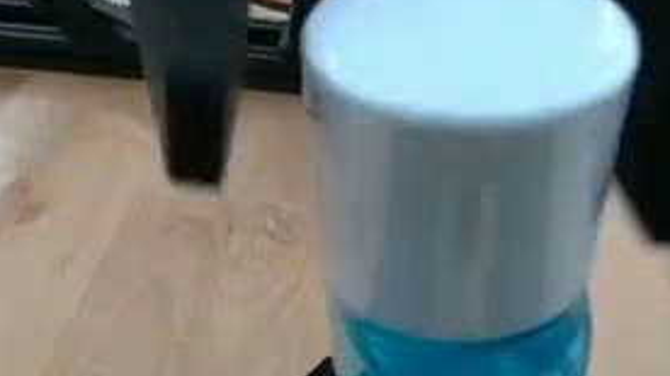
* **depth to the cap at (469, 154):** 49 mm
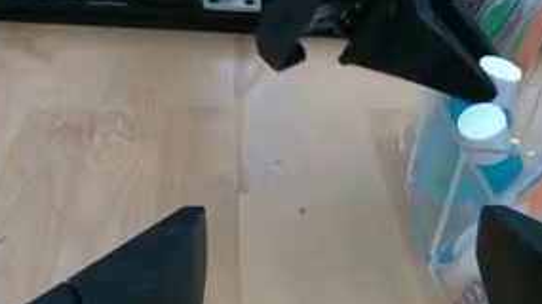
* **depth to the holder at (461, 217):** 299 mm
